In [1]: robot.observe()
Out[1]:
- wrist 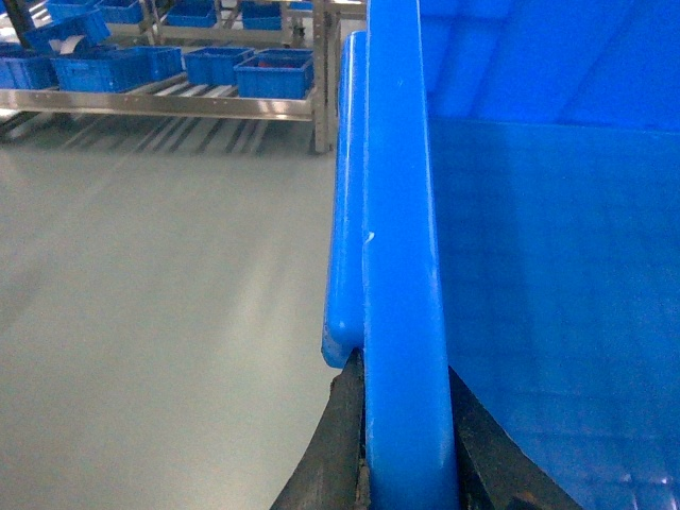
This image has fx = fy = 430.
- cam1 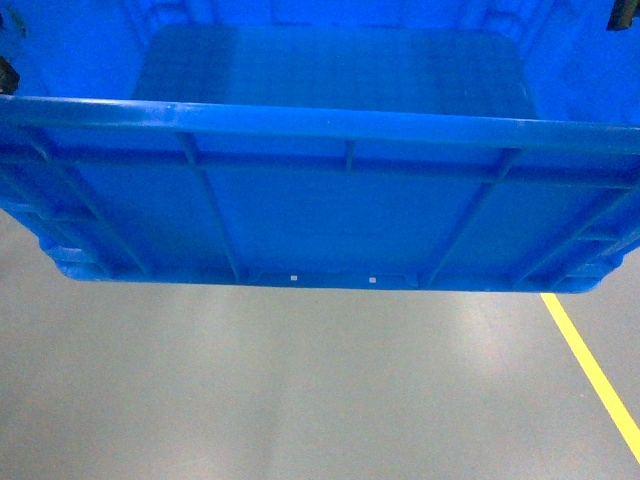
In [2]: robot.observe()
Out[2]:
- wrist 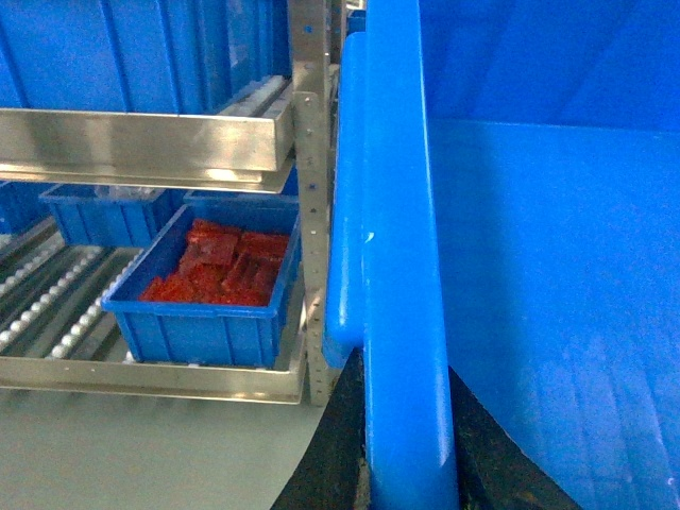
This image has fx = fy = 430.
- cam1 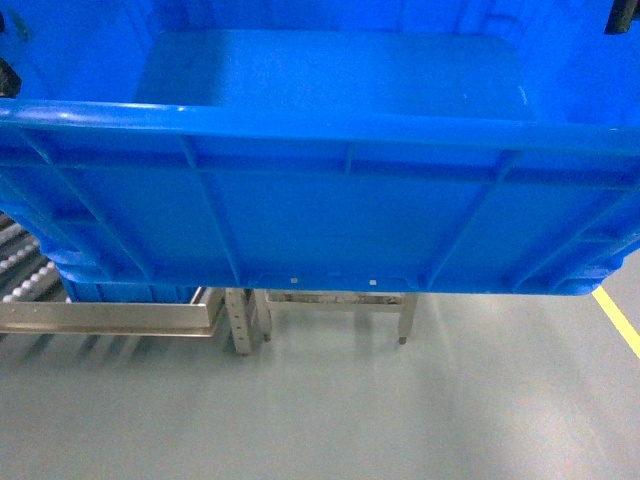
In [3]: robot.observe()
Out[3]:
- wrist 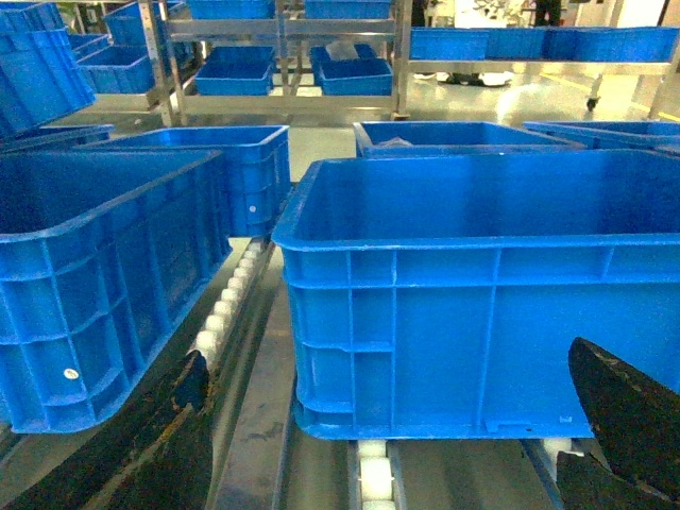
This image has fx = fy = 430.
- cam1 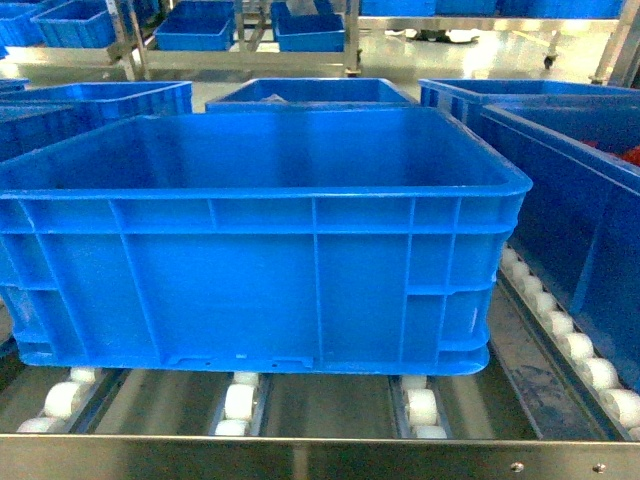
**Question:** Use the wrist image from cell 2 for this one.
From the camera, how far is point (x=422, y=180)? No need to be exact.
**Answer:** 9 centimeters

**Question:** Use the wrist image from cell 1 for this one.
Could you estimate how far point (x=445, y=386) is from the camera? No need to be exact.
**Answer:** 8 centimeters

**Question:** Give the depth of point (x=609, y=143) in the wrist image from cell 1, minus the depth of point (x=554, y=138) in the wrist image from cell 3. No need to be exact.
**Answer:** -47 centimeters

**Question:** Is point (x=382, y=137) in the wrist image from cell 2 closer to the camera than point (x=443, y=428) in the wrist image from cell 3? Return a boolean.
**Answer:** true

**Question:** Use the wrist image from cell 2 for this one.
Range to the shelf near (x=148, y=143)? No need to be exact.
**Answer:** 58 centimeters

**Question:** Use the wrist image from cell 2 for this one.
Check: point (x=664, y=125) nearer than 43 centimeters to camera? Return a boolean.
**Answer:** true

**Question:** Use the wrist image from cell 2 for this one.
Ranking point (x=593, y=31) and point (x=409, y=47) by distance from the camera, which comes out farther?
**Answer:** point (x=593, y=31)

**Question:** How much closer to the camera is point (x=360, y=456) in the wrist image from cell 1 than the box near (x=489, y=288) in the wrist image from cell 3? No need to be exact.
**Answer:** 19 centimeters

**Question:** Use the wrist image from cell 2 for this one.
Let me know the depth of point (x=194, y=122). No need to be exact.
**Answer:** 56 centimeters

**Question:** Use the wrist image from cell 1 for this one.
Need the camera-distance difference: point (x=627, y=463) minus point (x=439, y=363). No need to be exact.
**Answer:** 15 centimeters

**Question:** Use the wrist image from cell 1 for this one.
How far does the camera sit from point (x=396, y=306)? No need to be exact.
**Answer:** 8 centimeters

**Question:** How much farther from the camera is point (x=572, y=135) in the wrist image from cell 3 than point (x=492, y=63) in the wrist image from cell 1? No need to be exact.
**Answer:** 60 centimeters

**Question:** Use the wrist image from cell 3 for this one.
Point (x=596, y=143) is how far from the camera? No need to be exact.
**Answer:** 80 centimeters

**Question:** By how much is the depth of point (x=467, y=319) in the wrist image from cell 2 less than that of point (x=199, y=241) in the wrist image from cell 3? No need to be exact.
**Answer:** 33 centimeters

